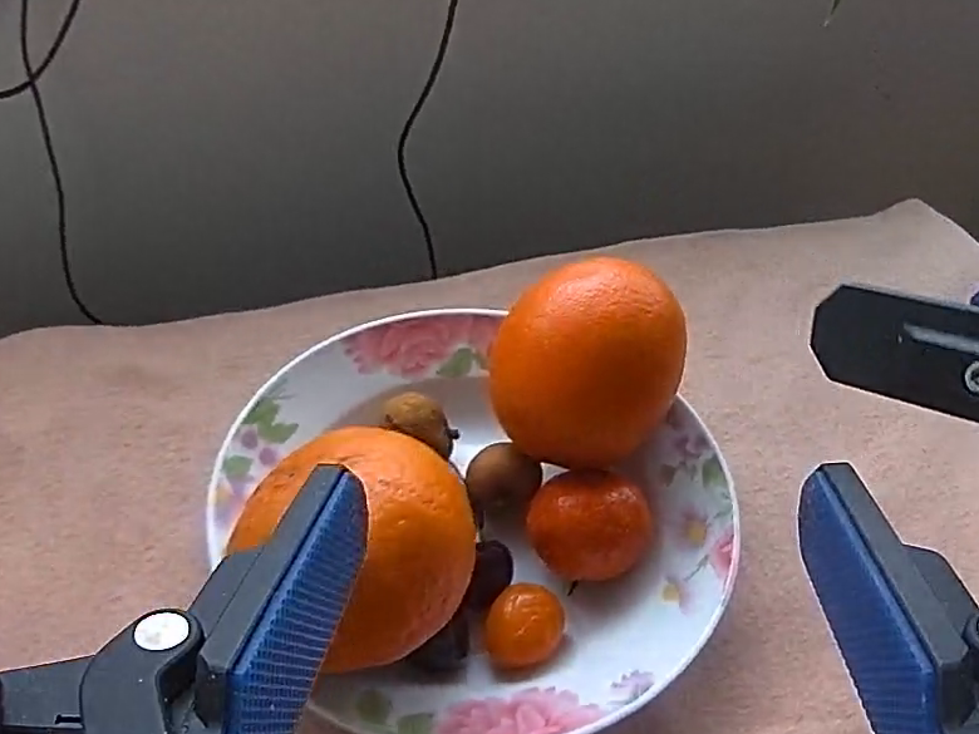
**Question:** The tangerine at (x=588, y=518) from the white floral plate at (x=636, y=632), distance?
[A] 86 millimeters [B] 396 millimeters [C] 40 millimeters [D] 185 millimeters
**Answer:** C

**Question:** Any idea how wide the large orange at (x=588, y=349) is?
[A] 31 millimeters [B] 15 millimeters [C] 7 millimeters [D] 62 millimeters
**Answer:** D

**Question:** how wide would u say the tangerine at (x=588, y=518) is
[A] 41 millimeters [B] 77 millimeters [C] 21 millimeters [D] 147 millimeters
**Answer:** A

